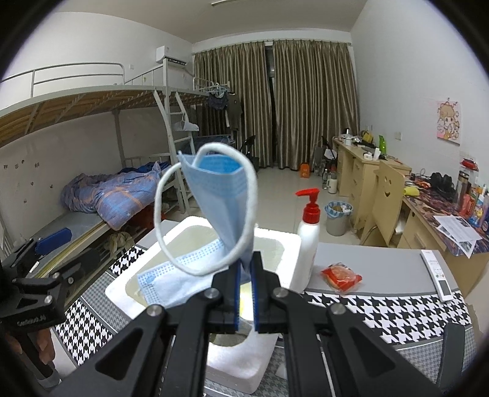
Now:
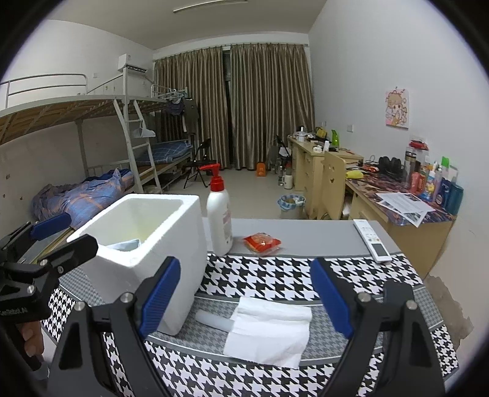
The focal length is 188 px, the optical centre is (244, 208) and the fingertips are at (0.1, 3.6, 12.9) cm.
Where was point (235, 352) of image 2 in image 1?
out of view
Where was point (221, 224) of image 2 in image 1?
[309, 262]
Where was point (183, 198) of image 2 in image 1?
[281, 240]
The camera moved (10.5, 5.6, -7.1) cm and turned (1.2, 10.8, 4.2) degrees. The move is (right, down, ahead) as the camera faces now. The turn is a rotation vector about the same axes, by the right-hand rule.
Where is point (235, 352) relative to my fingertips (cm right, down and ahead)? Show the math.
In image 1: out of view, so can't triangulate
Estimated depth: about 18.6 cm
Right of the camera: about -1.1 cm
Down from the camera: about 18.3 cm
From the fingertips = (right, down, depth) - fingertips = (-1.1, 18.3, 18.6) - (0.1, 3.6, 12.9) = (-1.2, 14.7, 5.7) cm
Between the fingers? no
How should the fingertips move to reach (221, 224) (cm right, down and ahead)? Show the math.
In image 1: (309, 262)
Lens distortion: too large to triangulate
Estimated depth: about 37.2 cm
Right of the camera: about -4.7 cm
Down from the camera: about 3.3 cm
From the fingertips = (right, down, depth) - fingertips = (-4.7, 3.3, 37.2) - (0.1, 3.6, 12.9) = (-4.8, -0.3, 24.3) cm
Between the fingers? no
